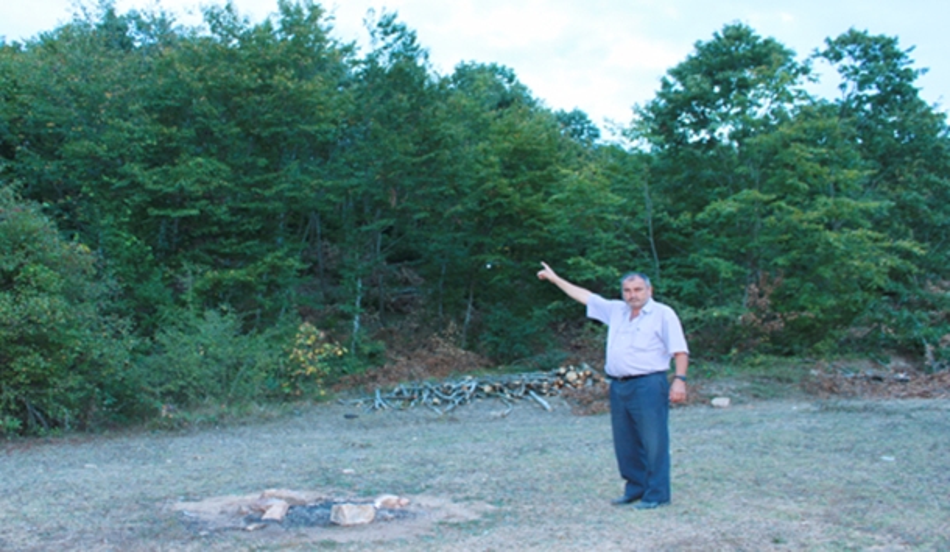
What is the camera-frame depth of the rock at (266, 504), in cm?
596.5
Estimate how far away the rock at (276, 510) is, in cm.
570.3
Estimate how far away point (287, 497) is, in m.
6.379
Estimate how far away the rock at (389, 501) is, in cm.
606.2
